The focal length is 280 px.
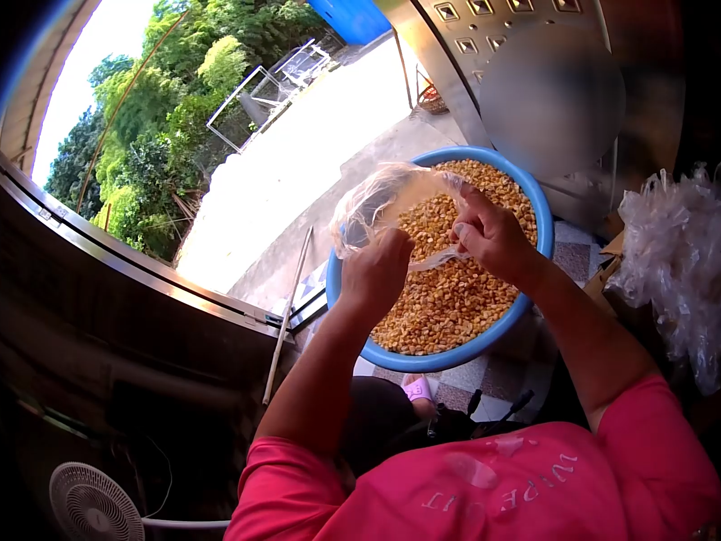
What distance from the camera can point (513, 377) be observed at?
68.8 centimetres

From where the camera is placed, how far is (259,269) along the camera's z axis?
246.0 centimetres

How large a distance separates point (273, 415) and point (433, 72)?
95.7 centimetres

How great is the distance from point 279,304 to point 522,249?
5.739 ft

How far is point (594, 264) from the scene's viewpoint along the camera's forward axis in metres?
0.658

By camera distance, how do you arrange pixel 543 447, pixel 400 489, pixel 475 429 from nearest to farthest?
1. pixel 543 447
2. pixel 400 489
3. pixel 475 429

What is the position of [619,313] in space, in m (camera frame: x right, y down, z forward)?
(0.451, 0.074, 0.321)

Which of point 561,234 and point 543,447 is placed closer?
point 543,447

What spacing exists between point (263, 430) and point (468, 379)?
691mm

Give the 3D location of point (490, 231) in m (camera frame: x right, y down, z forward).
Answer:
(0.137, -0.042, 0.270)

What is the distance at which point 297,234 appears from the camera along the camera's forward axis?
7.604 feet

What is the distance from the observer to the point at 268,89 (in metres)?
6.512

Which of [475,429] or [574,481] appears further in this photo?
[475,429]

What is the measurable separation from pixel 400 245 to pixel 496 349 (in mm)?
615

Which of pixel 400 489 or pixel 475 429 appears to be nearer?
pixel 400 489

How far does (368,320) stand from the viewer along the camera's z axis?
1.053ft

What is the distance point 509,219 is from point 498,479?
26.7 centimetres

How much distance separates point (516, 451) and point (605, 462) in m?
0.095

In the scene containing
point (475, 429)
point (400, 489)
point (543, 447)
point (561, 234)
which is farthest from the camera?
point (561, 234)

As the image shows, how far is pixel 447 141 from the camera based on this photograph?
165.1cm

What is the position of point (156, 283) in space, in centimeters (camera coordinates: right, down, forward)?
(-84.0, 4.6, 90.4)

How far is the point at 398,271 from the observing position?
0.322m

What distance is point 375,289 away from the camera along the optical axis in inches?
12.31
